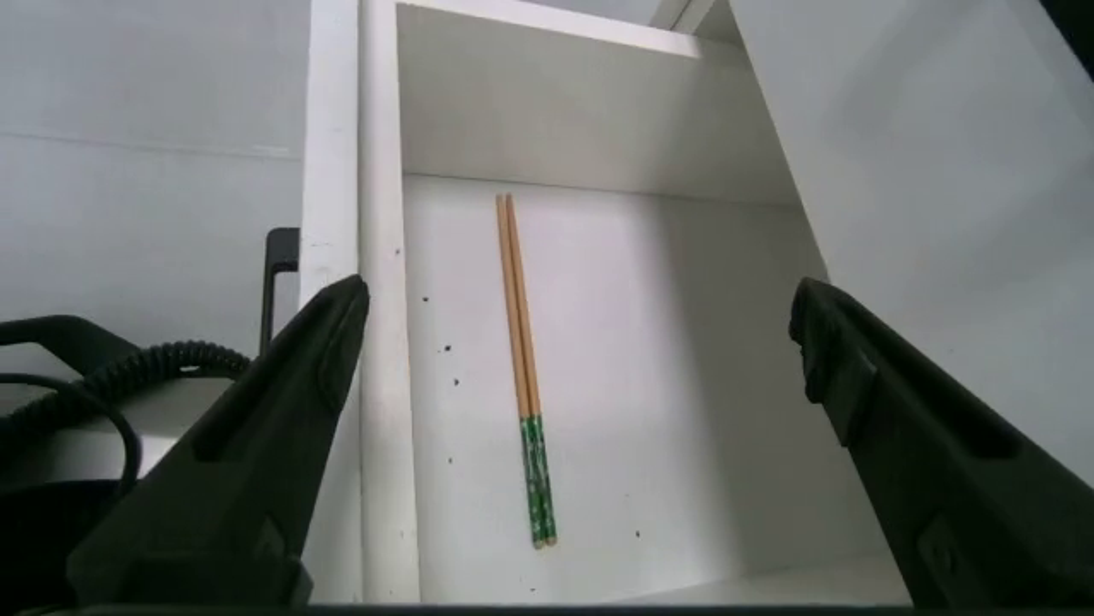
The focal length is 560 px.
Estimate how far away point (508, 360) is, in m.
0.354
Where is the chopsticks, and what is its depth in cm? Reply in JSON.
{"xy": [520, 358], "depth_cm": 35.4}
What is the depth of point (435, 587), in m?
0.293
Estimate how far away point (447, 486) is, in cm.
31.5
